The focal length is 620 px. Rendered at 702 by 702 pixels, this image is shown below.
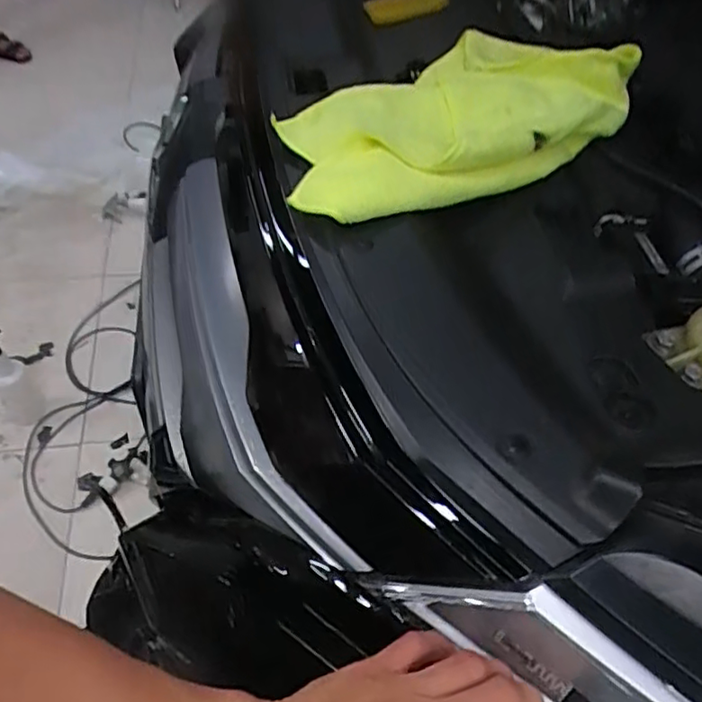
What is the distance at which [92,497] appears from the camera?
1.532 metres

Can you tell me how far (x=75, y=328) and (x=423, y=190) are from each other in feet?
5.490

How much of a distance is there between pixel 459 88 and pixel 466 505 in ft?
1.396

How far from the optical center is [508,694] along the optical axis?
277 millimetres

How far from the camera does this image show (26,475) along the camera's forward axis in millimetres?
1581

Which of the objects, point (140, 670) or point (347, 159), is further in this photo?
point (347, 159)

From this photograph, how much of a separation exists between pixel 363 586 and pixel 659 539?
0.551 ft

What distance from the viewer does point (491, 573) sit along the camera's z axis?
319mm

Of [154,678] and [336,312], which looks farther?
[336,312]

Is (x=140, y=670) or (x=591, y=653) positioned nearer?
(x=140, y=670)

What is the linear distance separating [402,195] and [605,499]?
289 millimetres

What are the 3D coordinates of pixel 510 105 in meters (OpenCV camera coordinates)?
(0.151, -0.232, 0.584)

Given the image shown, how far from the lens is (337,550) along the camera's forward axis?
38.6 centimetres

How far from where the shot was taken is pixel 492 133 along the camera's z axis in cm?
53.4

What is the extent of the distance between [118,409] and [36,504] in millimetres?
316

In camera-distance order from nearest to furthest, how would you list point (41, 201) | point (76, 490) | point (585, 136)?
1. point (585, 136)
2. point (76, 490)
3. point (41, 201)

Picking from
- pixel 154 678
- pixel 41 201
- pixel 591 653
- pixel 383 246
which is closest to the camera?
pixel 154 678

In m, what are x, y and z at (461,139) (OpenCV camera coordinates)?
(0.091, -0.176, 0.510)

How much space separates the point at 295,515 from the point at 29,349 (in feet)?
5.839

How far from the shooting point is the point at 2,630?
254 millimetres

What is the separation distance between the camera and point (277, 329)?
119.0cm

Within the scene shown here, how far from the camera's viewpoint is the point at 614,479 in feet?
1.052

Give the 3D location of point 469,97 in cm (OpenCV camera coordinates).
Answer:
(11.1, -23.9, 58.0)
